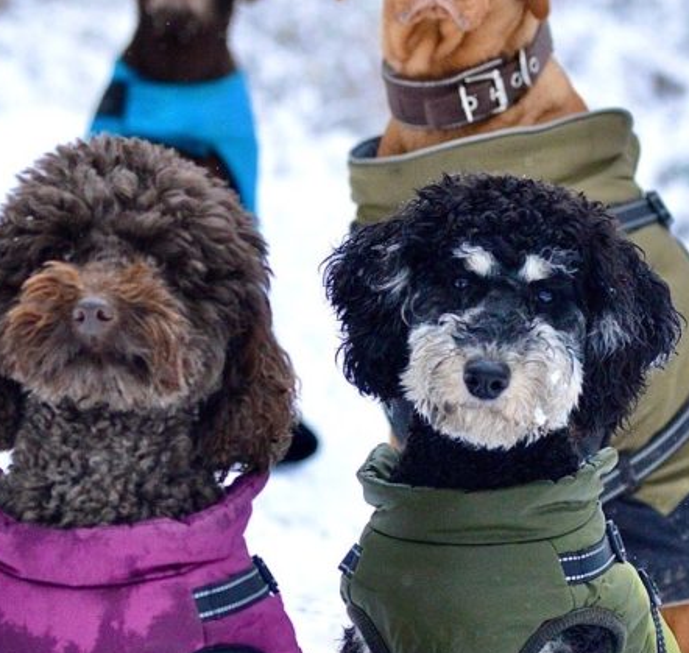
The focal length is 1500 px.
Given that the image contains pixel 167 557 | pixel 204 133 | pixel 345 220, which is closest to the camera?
pixel 167 557

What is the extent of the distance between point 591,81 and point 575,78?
19 cm

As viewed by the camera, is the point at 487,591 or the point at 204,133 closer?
the point at 487,591

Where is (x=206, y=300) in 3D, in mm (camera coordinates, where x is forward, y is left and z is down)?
(2783, 256, -49)

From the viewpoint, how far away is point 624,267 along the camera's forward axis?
2.86m

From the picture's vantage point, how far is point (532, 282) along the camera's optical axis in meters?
2.80

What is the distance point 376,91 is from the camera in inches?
692

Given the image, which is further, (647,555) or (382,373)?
(647,555)

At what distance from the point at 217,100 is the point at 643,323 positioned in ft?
9.48

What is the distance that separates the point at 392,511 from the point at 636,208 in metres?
1.29

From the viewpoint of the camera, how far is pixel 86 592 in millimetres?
2607

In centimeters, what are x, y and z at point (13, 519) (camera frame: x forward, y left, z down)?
(272, 60, 35)

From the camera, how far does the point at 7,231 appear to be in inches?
109

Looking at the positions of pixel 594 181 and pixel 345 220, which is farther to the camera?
pixel 345 220

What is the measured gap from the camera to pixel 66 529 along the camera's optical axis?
106 inches

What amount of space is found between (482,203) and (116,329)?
2.43ft

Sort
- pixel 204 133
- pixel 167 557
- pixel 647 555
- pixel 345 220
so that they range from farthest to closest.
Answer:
pixel 345 220 → pixel 204 133 → pixel 647 555 → pixel 167 557

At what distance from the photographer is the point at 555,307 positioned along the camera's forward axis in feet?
9.27

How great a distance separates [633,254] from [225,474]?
90 centimetres

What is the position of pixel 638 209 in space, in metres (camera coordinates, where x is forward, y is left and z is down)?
(3.82, -0.75, -0.30)

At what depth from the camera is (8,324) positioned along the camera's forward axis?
8.74ft

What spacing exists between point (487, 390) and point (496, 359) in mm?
58

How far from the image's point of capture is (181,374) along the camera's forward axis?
2668 mm
